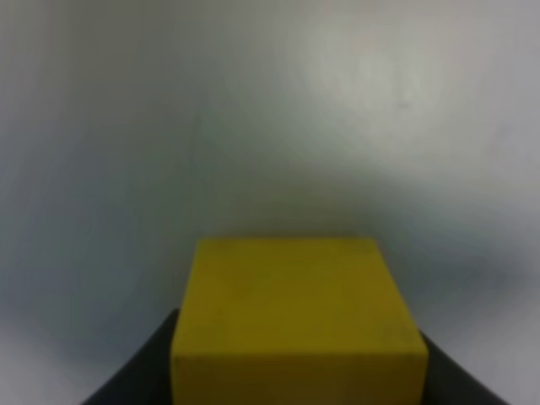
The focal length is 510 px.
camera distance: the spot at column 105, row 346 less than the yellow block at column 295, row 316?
no
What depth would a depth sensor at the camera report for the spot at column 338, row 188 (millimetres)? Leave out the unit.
119
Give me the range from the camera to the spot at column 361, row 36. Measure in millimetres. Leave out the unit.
106
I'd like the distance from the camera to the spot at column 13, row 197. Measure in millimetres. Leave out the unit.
115
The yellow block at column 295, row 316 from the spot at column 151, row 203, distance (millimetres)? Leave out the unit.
47
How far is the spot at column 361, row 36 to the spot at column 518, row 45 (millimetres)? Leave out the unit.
33
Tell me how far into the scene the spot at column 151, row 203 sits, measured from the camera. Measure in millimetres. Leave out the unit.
118
